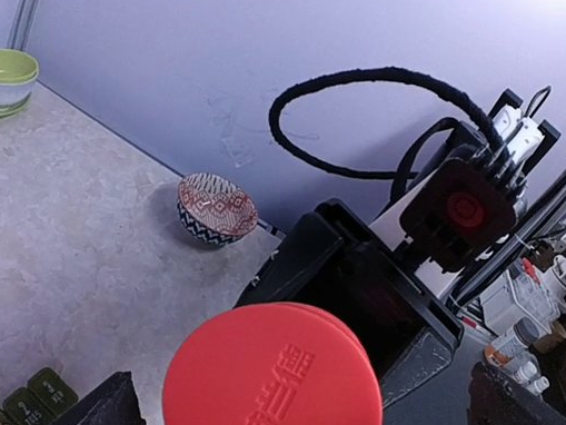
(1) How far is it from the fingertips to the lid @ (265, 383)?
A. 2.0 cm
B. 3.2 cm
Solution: A
